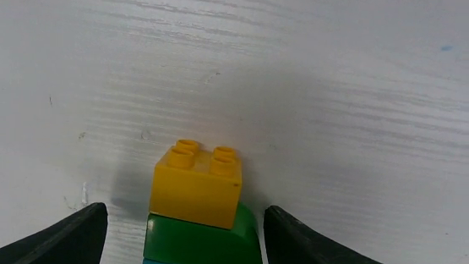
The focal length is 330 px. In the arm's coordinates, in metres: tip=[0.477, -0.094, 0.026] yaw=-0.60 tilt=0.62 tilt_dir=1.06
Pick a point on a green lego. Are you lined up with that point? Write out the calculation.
Green lego: at (175, 242)
Where the gripper would land if it went straight down: (182, 211)
Error right in the picture ≈ 0.001 m
Error up in the picture ≈ -0.001 m
Picture right, in the arm's axes = (cos(yaw), sin(yaw)) = (cos(-0.60), sin(-0.60)) = (0.825, -0.565)
Picture up, in the arm's axes = (-sin(yaw), cos(yaw)) = (0.565, 0.825)
Move = error right × picture right + error up × picture up = 0.001 × (0.825, -0.565) + (-0.001) × (0.565, 0.825) = (0.000, -0.001) m
Target = tip + move = (0.477, -0.094) + (0.000, -0.001) = (0.477, -0.095) m
Distance to move = √(0.000² + (-0.001)²) = 0.001 m
Lined up (within 0.02 m)? 0.001 < 0.02, so yes
